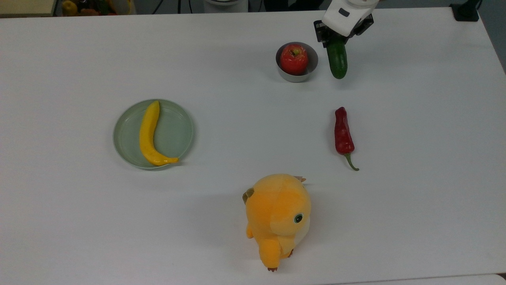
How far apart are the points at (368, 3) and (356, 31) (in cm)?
18.4
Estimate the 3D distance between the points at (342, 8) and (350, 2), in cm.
1.8
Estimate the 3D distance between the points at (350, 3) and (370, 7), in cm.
4.0
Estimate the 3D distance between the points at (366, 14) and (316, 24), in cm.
13.3
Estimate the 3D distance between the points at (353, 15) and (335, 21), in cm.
3.6
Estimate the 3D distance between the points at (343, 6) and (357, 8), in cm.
2.8
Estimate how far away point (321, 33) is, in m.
0.823
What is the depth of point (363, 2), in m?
0.674
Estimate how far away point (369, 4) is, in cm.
67.9
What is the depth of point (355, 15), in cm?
68.9
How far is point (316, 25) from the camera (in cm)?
81.1
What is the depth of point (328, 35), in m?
0.849
